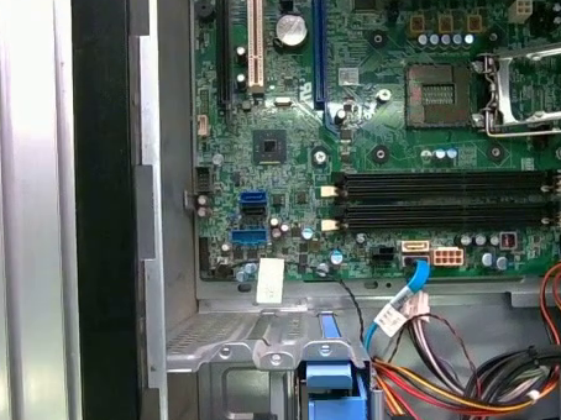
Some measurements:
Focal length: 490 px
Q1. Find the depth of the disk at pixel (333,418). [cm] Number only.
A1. 17.1

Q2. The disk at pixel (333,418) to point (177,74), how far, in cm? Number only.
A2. 21.8

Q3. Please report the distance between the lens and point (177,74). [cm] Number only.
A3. 30.1

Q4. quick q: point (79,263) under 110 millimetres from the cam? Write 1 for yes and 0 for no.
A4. 0

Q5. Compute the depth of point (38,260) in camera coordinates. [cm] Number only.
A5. 34.5

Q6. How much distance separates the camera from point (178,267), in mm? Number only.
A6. 286

